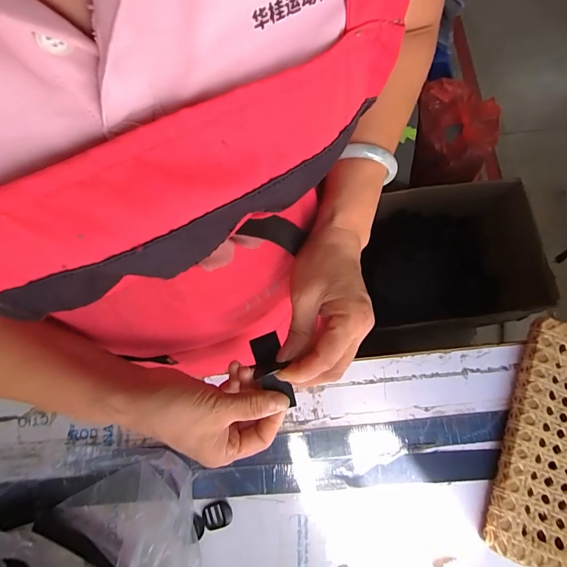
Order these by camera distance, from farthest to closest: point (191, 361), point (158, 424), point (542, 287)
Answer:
point (542, 287) > point (191, 361) > point (158, 424)

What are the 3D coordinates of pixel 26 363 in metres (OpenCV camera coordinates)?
(-0.201, 0.062, 0.281)

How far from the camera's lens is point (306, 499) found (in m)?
0.483

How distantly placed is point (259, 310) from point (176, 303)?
3.48 inches

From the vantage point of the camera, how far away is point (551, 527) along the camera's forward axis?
1.514 ft

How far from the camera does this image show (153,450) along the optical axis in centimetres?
49.1

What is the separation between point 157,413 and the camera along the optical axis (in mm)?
274

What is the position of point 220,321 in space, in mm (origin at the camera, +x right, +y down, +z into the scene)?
(-55, 33, 315)

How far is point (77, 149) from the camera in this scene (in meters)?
0.155

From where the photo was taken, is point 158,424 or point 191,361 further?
point 191,361

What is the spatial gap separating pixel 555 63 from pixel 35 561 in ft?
7.474

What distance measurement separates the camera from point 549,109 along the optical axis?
1561 mm

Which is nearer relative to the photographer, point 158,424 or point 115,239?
point 115,239

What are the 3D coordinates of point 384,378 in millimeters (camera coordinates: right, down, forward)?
(146, 138, 520)

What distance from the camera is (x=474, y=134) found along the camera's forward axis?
42.30 inches

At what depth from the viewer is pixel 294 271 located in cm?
29.6

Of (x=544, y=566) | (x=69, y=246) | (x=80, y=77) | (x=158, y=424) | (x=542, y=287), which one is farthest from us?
(x=542, y=287)

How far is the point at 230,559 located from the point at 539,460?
42.7 centimetres

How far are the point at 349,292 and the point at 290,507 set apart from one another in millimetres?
365

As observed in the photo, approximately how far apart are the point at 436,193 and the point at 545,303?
0.480 meters

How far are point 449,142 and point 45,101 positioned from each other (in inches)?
46.24

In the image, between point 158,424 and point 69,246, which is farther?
point 158,424

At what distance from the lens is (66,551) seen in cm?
46.6
